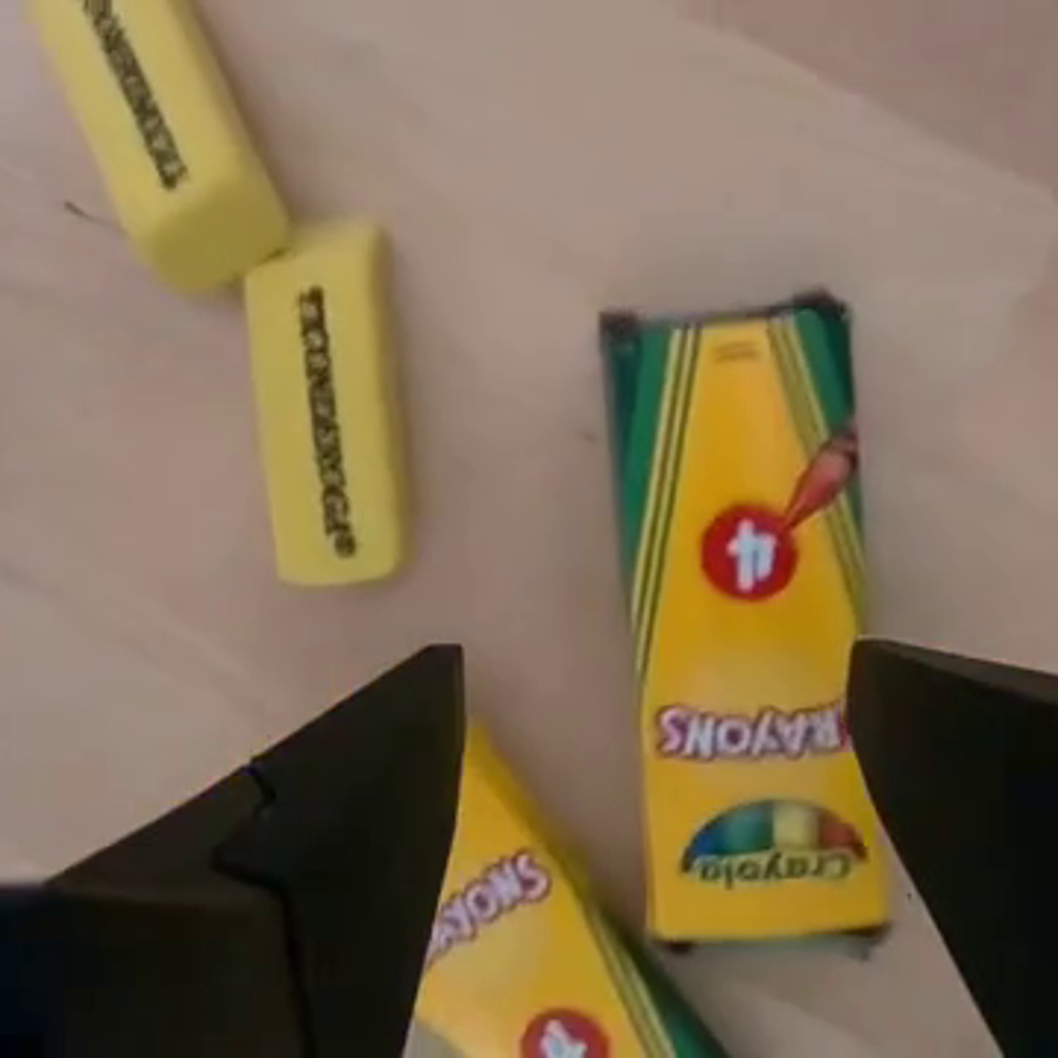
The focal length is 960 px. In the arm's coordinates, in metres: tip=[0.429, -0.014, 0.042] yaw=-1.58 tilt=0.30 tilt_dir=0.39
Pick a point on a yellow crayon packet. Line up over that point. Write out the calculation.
Yellow crayon packet: pixel (745, 677)
Spot straight below the gripper: (680, 628)
Gap right in the image ≈ 0.010 m
Gap up in the image ≈ -0.008 m
Image right, in the arm's axes = (cos(yaw), sin(yaw)) = (cos(-1.58), sin(-1.58)) = (-0.009, -1.000)
Image up, in the arm's axes = (-sin(yaw), cos(yaw)) = (1.000, -0.009)
Move = gap right * image right + gap up * image up = 0.010 * (-0.009, -1.000) + (-0.008) * (1.000, -0.009) = (-0.008, -0.010) m
Target = tip + move = (0.429, -0.014) + (-0.008, -0.010) = (0.421, -0.024) m
Length of the move = sqrt((-0.008)^2 + (-0.010)^2) = 0.013 m
Lined up before moving (within 0.02 m)? 0.013 < 0.02, so yes
